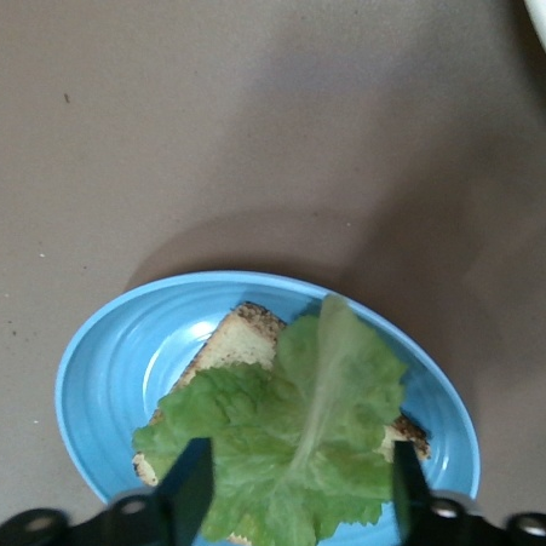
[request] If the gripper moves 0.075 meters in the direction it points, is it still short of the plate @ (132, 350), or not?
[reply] Nope
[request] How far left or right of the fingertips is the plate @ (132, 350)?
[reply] 0.080 meters left.
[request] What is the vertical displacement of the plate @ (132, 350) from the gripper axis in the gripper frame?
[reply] Approximately 0.028 meters up.
